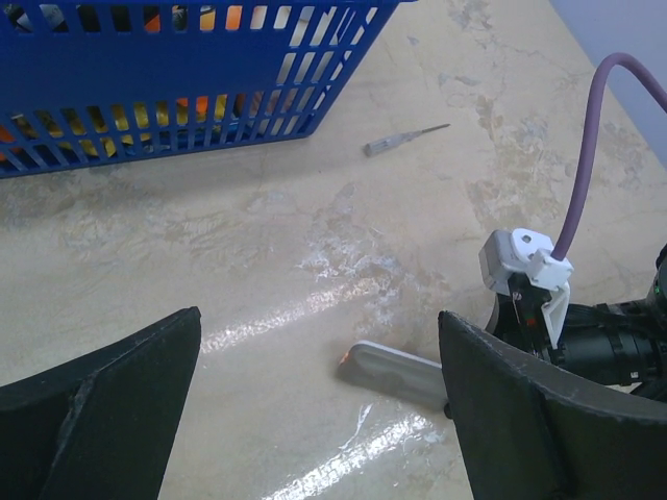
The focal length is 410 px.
**Question:** Find the distance between the surface at x=400, y=348 and the surface at x=278, y=333.
Options: 119 millimetres | 80 millimetres
**Answer:** 119 millimetres

**Question:** Which sits closer to the camera, the surface at x=400, y=348 or the surface at x=633, y=361, in this frame?
Options: the surface at x=400, y=348 | the surface at x=633, y=361
**Answer:** the surface at x=633, y=361

**Question:** Work out whether the surface at x=235, y=468 or the surface at x=515, y=463 is the more distant one.
Options: the surface at x=235, y=468 | the surface at x=515, y=463
**Answer:** the surface at x=235, y=468

**Question:** Along the viewing direction, how far away is the surface at x=278, y=333?
Options: 792 millimetres | 364 millimetres
**Answer:** 364 millimetres

**Question:** depth from camera for the surface at x=335, y=441
Options: 346 millimetres | 212 millimetres | 562 millimetres | 915 millimetres
**Answer:** 346 millimetres

